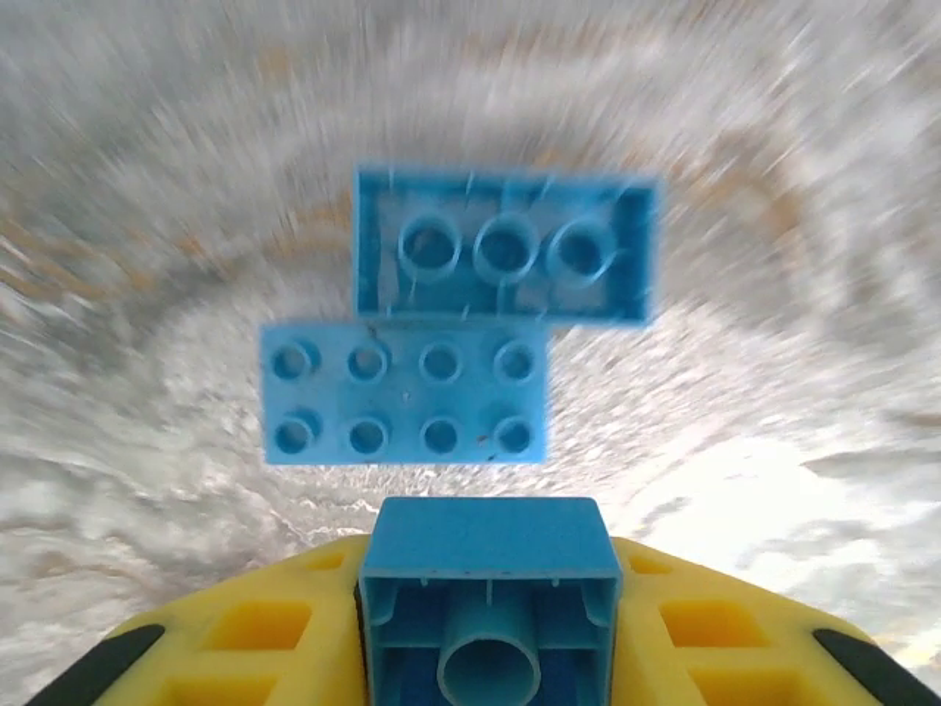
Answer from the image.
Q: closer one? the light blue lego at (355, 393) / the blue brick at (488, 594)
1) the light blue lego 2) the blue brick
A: 2)
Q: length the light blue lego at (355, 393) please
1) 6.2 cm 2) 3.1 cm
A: 1)
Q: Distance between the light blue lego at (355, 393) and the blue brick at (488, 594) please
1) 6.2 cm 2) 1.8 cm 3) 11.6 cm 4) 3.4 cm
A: 1)
